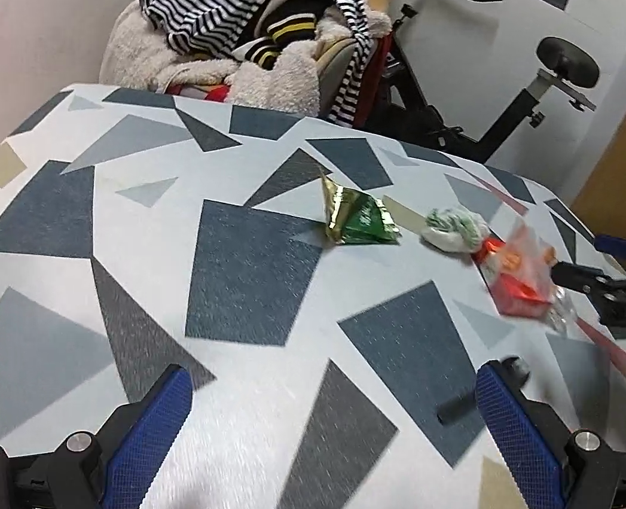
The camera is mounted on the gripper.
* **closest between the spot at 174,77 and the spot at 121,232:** The spot at 121,232
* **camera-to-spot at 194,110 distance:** 0.464 metres
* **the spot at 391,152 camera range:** 0.528 metres
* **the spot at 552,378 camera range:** 0.260 metres
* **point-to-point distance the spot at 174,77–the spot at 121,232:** 0.569 metres
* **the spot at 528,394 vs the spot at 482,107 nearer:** The spot at 528,394
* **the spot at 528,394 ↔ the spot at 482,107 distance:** 1.233 metres
